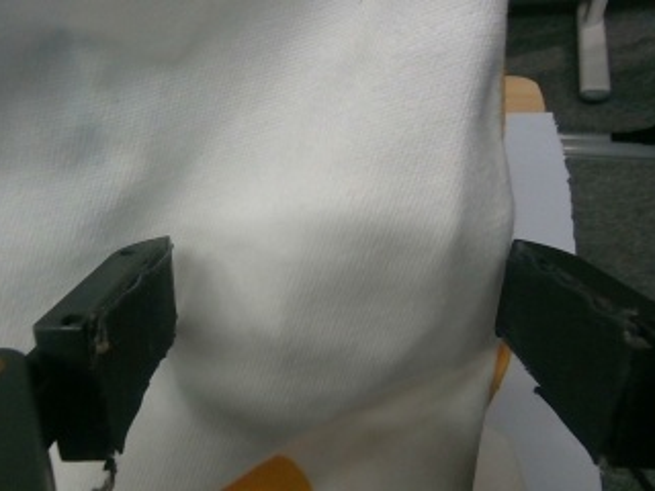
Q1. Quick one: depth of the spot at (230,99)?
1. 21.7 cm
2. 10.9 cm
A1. 2

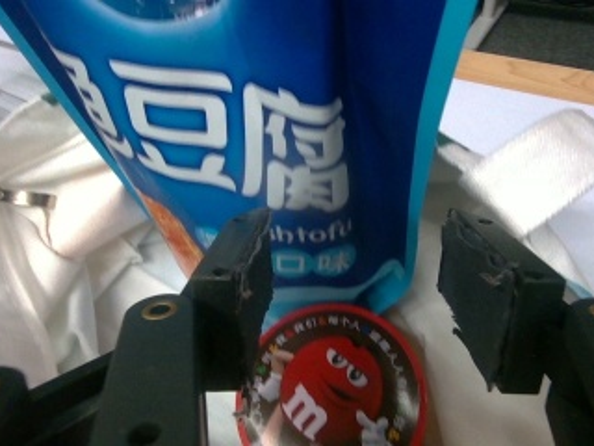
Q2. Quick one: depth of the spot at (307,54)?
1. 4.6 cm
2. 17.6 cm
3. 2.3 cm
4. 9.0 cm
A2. 4

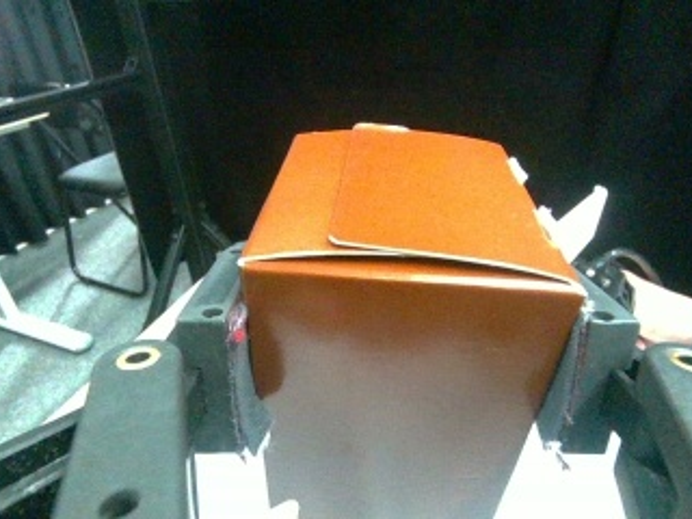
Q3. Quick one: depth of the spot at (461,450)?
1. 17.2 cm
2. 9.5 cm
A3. 2

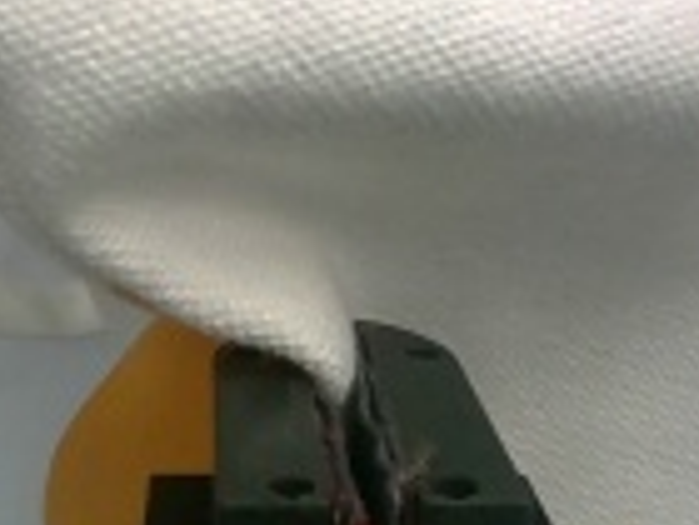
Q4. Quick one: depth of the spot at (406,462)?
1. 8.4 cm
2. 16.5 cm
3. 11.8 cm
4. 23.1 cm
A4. 1

